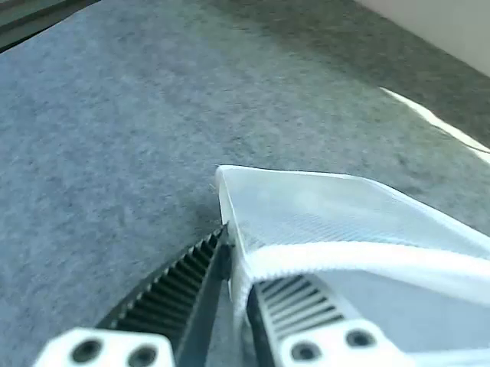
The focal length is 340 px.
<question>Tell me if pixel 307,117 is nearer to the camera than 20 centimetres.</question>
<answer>No.</answer>
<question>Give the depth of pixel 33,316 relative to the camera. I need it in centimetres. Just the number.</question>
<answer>26.4</answer>
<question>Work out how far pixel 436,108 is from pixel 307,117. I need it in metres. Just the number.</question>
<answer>0.152</answer>
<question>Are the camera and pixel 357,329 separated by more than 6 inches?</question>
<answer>No.</answer>
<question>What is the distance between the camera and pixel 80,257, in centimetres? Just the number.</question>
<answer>28.9</answer>
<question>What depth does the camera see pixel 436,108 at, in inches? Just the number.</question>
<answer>15.7</answer>
